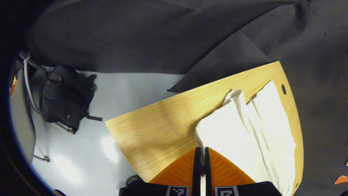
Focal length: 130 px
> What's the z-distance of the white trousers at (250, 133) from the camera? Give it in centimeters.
25.7 cm
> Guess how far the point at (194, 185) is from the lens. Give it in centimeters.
7.0 cm
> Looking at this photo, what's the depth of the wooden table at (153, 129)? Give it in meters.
0.198 m
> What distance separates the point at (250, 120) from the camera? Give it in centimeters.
26.8 cm
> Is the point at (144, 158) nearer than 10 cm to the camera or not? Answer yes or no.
No
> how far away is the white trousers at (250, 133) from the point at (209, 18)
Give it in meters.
0.511 m
